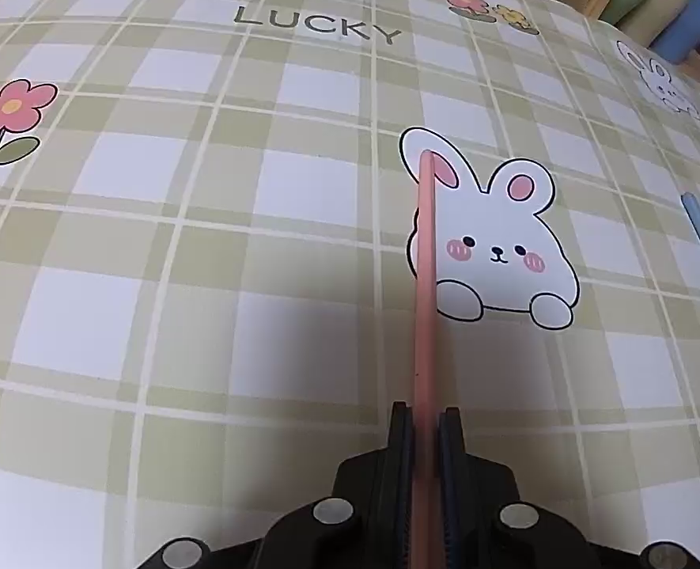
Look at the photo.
[INFO] sensor-to-surface at 30,278 distance: 0.13 m
[INFO] camera depth of the surface at 493,538: 0.07 m
[INFO] the surface at 376,319 camera distance: 0.15 m
